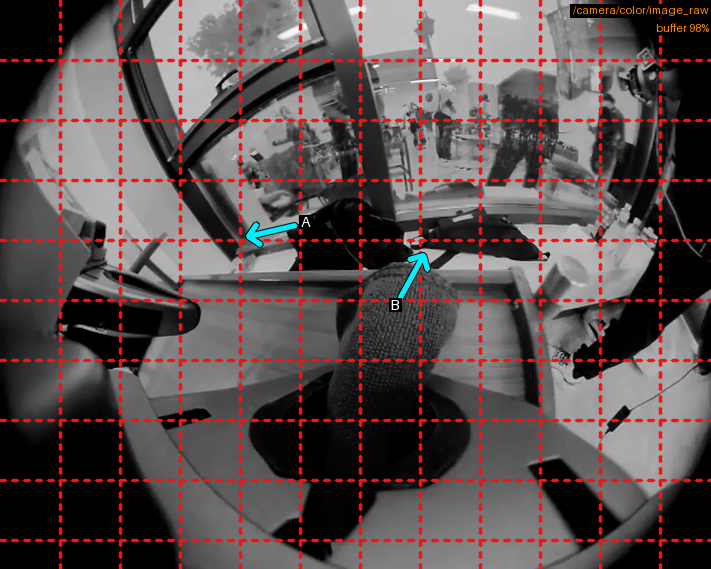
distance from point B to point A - 105.5cm
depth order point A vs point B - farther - Point A
